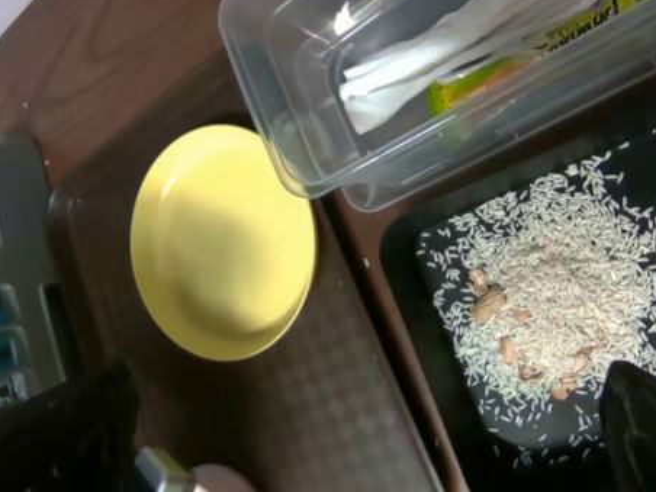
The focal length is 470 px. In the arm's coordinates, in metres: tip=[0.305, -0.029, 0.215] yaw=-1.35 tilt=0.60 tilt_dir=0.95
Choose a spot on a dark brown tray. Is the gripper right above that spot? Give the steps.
Dark brown tray: at (290, 414)
Spot straight below the gripper: (510, 286)
Offset right in the image ≈ -0.163 m
Offset up in the image ≈ -0.108 m
Image right, in the arm's axes = (cos(yaw), sin(yaw)) = (cos(-1.35), sin(-1.35)) = (0.219, -0.976)
Image up, in the arm's axes = (-sin(yaw), cos(yaw)) = (0.976, 0.219)
Move = offset right × image right + offset up × image up = -0.163 × (0.219, -0.976) + (-0.108) × (0.976, 0.219) = (-0.141, 0.135) m
New position = tip + move = (0.305, -0.029) + (-0.141, 0.135) = (0.164, 0.106) m
Length of the move = √((-0.141)² + 0.135²) = 0.195 m
Lined up (within 0.02 m)? 0.195 ≥ 0.02, so no
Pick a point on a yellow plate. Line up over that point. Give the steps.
Yellow plate: at (224, 230)
Spot straight below the gripper: (510, 286)
Offset right in the image ≈ -0.225 m
Offset up in the image ≈ 0.034 m
Image right, in the arm's axes = (cos(yaw), sin(yaw)) = (cos(-1.35), sin(-1.35)) = (0.219, -0.976)
Image up, in the arm's axes = (-sin(yaw), cos(yaw)) = (0.976, 0.219)
Move = offset right × image right + offset up × image up = -0.225 × (0.219, -0.976) + 0.034 × (0.976, 0.219) = (-0.016, 0.227) m
New position = tip + move = (0.305, -0.029) + (-0.016, 0.227) = (0.289, 0.198) m
Length of the move = √((-0.016)² + 0.227²) = 0.228 m
Lined up before the move (within 0.02 m)? 0.228 ≥ 0.02, so no
